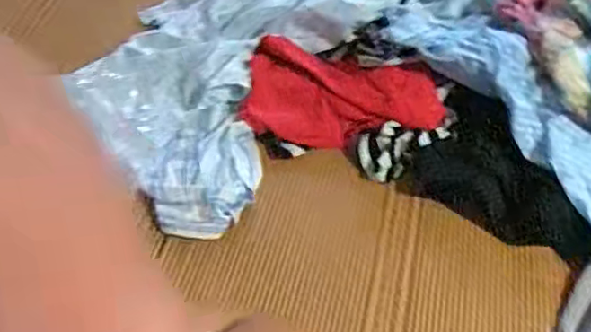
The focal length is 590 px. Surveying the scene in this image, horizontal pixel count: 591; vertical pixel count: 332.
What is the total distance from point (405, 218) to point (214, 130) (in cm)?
29.0

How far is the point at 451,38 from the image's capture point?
796 millimetres

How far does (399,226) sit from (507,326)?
172 mm

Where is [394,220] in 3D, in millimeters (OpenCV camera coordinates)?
(128, 70, 758)

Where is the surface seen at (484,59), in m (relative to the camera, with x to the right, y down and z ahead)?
(0.239, -0.135, 0.744)

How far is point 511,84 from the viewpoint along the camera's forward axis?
747 mm

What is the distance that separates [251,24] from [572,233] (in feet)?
1.820

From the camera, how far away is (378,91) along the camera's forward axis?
819 mm

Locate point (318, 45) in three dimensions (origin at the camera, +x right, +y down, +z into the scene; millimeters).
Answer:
(35, -183, 892)

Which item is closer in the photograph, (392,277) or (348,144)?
(392,277)

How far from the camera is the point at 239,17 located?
3.104ft

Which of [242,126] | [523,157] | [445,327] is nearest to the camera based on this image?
[445,327]

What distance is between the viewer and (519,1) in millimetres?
894

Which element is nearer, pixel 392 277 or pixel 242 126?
pixel 392 277

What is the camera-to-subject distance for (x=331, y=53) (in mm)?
884

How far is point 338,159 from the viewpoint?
81.2 cm

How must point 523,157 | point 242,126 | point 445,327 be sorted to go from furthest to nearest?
point 242,126, point 523,157, point 445,327

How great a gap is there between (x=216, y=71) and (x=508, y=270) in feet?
1.618

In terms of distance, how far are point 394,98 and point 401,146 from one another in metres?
0.068

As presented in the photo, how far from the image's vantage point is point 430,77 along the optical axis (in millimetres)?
810

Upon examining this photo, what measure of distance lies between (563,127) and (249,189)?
401 millimetres

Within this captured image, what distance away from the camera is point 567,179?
2.279ft
